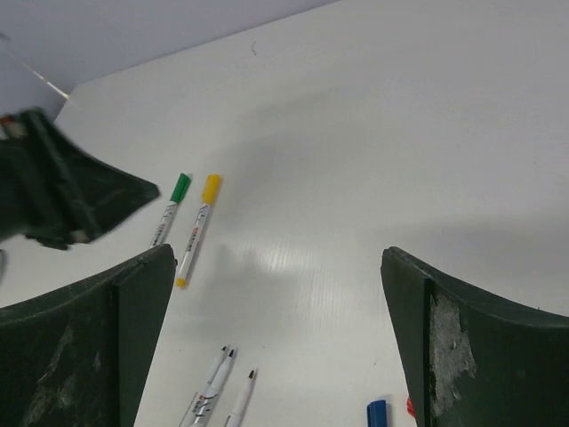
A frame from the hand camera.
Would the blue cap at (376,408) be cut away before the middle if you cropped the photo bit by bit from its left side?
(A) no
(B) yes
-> (A)
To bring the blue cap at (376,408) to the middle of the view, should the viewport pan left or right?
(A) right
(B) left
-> (A)
